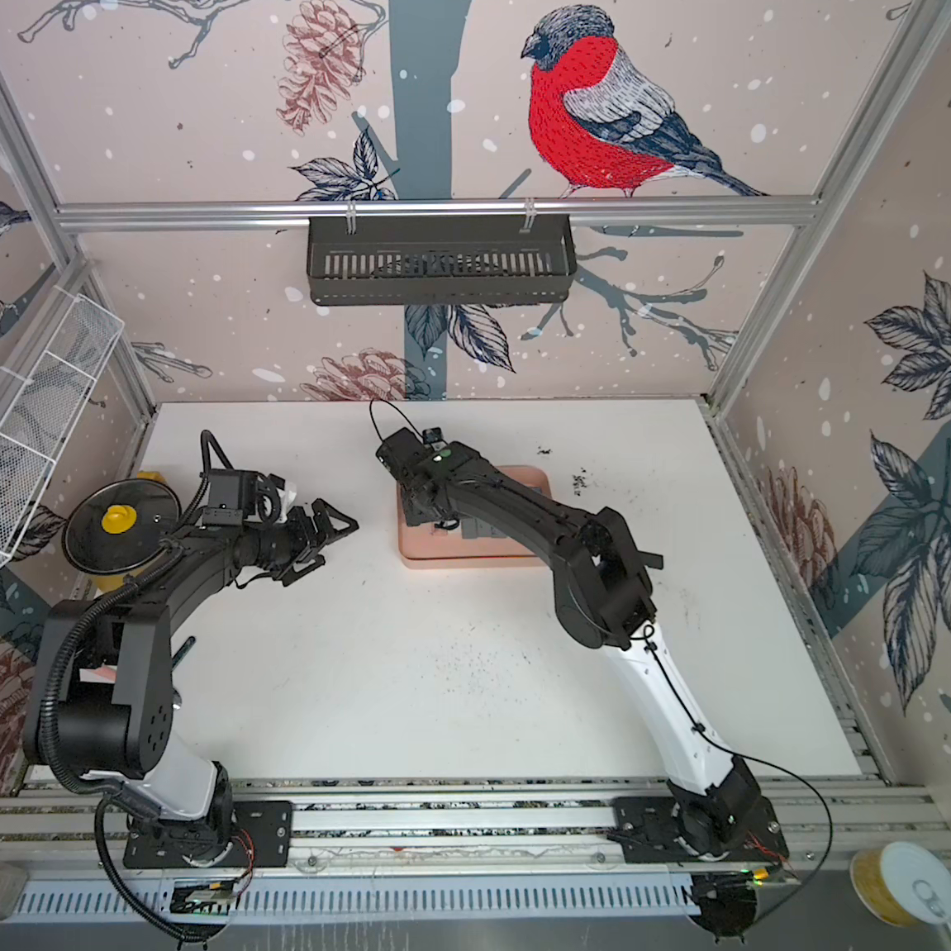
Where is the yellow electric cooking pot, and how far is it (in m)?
(115, 529), 0.884 m
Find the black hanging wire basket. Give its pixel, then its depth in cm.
(375, 265), 107.6 cm
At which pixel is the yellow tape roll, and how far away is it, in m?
(900, 884), 0.670 m
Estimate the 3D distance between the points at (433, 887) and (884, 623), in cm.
69.9
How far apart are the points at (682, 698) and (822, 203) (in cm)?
78.5
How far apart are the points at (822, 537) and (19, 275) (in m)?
1.337
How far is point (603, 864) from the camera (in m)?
0.727
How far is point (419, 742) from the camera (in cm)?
82.9
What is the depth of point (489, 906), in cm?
70.6
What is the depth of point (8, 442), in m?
0.758
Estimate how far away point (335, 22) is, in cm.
78.4
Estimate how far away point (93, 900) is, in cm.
71.0
